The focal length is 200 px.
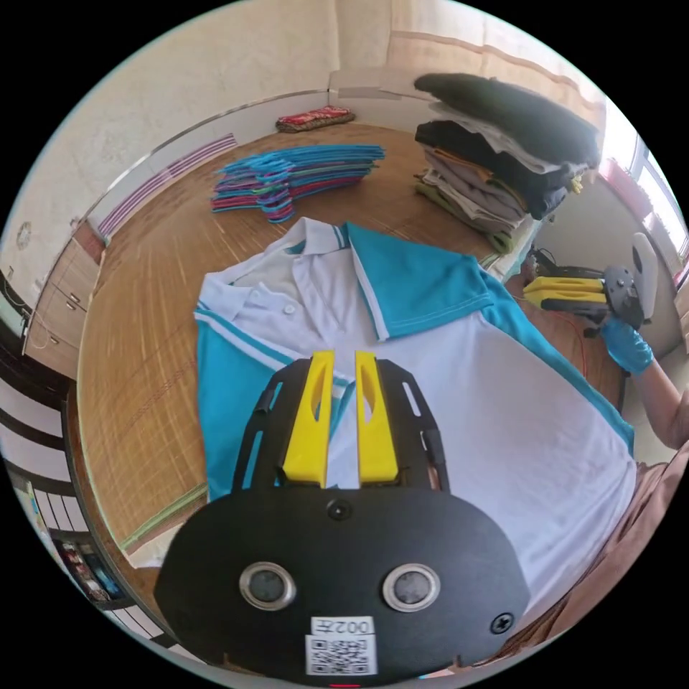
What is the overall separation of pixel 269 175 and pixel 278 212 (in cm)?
9.4

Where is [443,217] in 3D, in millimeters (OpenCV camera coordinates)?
(235, -329, 407)

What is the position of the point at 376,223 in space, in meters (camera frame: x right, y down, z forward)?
(0.061, -0.277, 0.390)

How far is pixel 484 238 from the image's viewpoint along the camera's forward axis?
381 mm

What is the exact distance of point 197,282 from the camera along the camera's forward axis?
1.170ft

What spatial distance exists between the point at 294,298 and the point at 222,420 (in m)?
0.204

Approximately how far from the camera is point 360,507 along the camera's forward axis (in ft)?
0.150

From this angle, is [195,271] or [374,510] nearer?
[374,510]

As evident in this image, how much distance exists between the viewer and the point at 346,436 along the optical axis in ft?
0.735

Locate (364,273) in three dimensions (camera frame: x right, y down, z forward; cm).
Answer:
(2.4, -11.4, 28.8)

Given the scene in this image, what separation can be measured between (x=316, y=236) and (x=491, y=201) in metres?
0.407

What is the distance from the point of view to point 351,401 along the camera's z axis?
233 mm

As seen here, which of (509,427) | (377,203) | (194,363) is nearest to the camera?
(509,427)

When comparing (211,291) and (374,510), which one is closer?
(374,510)

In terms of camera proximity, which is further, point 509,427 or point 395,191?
point 395,191

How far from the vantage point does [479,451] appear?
0.203 m

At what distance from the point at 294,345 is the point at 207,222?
57.1 centimetres

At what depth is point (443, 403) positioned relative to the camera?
0.779ft

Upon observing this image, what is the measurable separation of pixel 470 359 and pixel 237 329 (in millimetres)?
335

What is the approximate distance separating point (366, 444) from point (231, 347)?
0.267 metres

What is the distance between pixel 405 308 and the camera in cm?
27.2

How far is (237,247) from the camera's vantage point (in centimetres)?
38.7

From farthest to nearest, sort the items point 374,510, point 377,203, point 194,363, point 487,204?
point 377,203 > point 487,204 > point 194,363 > point 374,510
